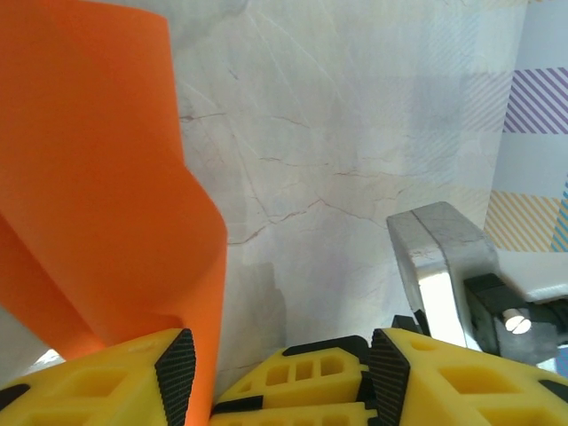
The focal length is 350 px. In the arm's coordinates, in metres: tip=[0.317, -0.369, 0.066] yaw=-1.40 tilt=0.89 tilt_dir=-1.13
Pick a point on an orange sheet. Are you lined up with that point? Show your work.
Orange sheet: pixel (101, 200)
Where the gripper would land if lowered straight down: (189, 299)
Error right in the picture ≈ -0.024 m
Error up in the picture ≈ 0.038 m
Picture right, in the arm's axes = (cos(yaw), sin(yaw)) = (cos(-1.40), sin(-1.40)) = (0.170, -0.985)
Picture up, in the arm's axes = (-sin(yaw), cos(yaw)) = (0.985, 0.170)
Move = error right × picture right + error up × picture up = -0.024 × (0.170, -0.985) + 0.038 × (0.985, 0.170) = (0.033, 0.030) m
New position = tip + move = (0.317, -0.369) + (0.033, 0.030) = (0.350, -0.339) m
Distance to move = √(0.033² + 0.030²) = 0.045 m
Lined up (within 0.02 m)? 0.045 ≥ 0.02, so no
